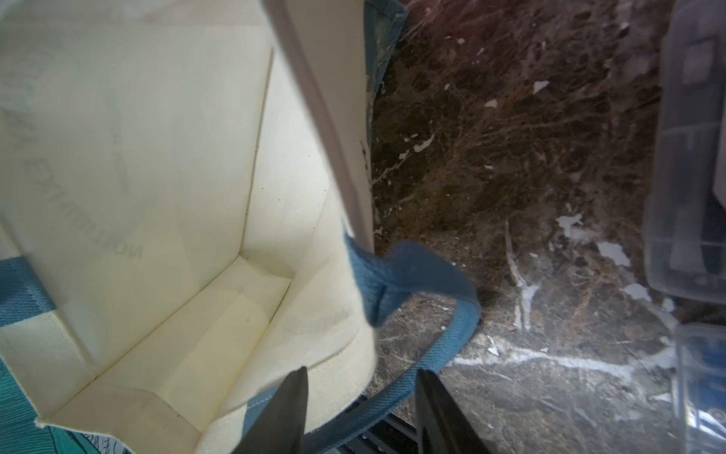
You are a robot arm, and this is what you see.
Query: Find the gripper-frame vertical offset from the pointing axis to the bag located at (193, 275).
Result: down: 7.3 cm
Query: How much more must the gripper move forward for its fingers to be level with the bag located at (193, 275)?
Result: ~16.3 cm
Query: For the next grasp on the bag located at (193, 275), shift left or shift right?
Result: left
